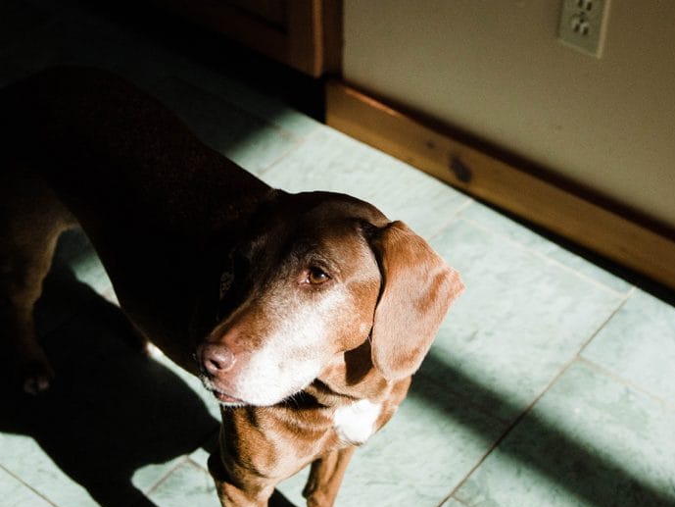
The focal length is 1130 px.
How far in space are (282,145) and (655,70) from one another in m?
1.05

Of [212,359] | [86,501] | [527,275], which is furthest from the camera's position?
[527,275]

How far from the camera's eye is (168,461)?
2337mm

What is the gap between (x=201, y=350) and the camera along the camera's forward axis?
4.87 ft

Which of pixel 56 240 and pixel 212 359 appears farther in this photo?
pixel 56 240

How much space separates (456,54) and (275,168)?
0.56 m

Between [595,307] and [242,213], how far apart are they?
3.68 feet

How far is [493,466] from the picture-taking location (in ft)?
7.64

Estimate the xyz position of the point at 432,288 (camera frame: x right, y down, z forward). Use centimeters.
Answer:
(13, 5, 157)

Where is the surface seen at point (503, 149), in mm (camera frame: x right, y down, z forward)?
(410, -257, 2826)

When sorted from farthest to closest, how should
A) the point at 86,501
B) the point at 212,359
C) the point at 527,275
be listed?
1. the point at 527,275
2. the point at 86,501
3. the point at 212,359

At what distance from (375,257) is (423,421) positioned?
3.08 ft

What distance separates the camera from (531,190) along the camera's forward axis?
9.12 feet

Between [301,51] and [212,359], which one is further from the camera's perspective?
[301,51]

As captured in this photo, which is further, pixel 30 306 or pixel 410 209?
pixel 410 209

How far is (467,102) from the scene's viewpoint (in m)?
2.82

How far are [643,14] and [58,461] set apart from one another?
152cm

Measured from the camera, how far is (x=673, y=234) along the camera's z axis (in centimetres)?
261

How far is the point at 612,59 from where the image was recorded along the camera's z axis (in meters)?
2.46

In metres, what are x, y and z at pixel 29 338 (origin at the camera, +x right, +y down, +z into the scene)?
(-0.66, 0.18, 2.42)

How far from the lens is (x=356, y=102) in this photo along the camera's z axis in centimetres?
301

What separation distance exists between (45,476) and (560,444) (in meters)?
1.07

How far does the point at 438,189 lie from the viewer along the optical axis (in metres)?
2.94
